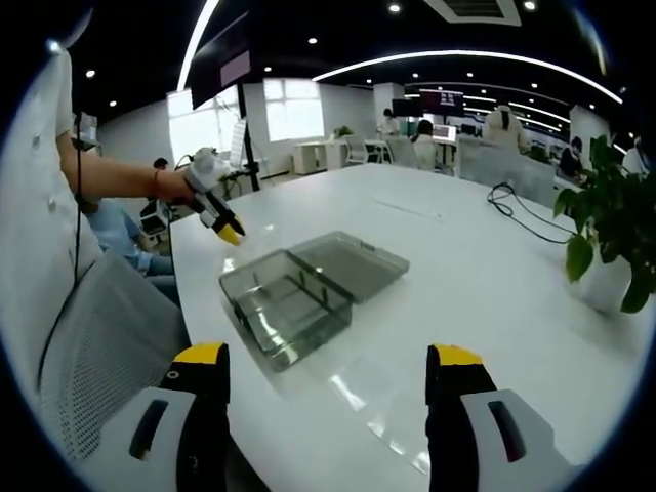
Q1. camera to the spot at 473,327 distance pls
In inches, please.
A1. Looking through the camera, the spot at 473,327 is about 8.7 inches away.

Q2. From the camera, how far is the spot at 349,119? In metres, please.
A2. The estimated depth of the spot at 349,119 from the camera is 5.450 metres.

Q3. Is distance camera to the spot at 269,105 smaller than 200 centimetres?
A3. no

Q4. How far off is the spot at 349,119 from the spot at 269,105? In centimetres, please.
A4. Going straight from the spot at 269,105 to the spot at 349,119 covers 239.9 centimetres.

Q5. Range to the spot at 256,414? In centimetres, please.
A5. The spot at 256,414 appears at a camera distance of 16.0 centimetres.

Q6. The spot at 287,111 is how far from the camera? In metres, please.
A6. Measured from the camera, the spot at 287,111 is 4.467 metres away.

